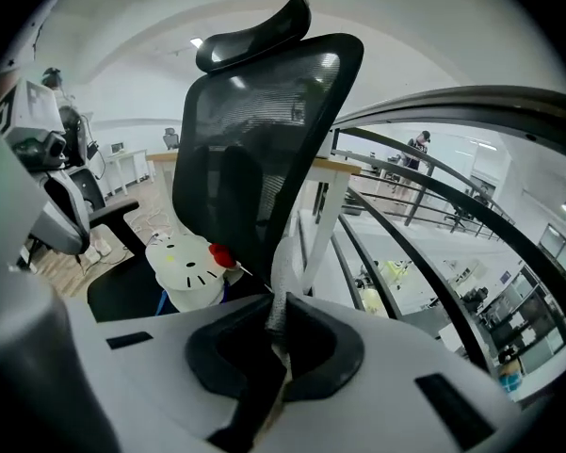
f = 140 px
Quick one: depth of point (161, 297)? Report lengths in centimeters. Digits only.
28.2
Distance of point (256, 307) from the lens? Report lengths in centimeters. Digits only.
8.4
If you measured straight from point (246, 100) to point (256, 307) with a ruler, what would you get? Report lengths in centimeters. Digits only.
33.8
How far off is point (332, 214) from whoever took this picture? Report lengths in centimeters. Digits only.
50.8
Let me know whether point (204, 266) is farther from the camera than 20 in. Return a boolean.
False
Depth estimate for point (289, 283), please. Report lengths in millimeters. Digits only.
107
